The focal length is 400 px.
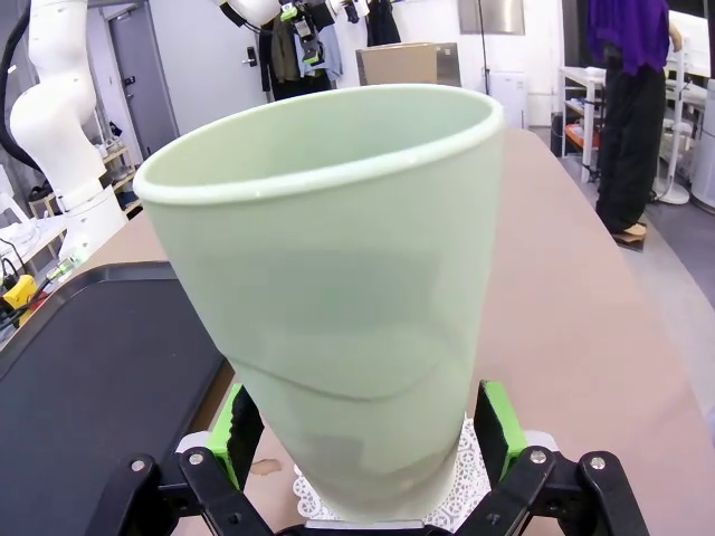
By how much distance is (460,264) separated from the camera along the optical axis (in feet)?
0.23

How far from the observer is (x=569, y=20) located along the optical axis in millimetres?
2857

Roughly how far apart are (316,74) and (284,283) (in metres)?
3.87

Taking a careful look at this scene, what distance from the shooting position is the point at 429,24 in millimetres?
3054

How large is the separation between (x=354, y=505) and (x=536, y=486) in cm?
6.5

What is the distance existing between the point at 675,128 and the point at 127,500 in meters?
2.83

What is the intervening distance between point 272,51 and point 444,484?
3.85 metres

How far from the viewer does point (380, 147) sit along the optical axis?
0.11 metres

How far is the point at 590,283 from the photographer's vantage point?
0.26 meters

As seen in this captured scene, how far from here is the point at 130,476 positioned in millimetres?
82

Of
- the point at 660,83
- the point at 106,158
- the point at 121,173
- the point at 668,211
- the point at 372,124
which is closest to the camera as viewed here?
the point at 372,124

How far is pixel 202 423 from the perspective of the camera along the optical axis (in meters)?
0.21

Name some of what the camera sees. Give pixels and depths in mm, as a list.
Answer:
- mint cup (334, 292): 64 mm

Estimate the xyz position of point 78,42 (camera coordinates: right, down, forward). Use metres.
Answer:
(-0.472, -0.401, 0.471)

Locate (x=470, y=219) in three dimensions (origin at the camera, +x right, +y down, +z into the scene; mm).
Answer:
(18, -10, 64)

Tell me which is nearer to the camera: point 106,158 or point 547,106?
point 106,158

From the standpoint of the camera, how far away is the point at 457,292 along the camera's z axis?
76mm

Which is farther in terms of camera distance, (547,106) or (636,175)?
(547,106)
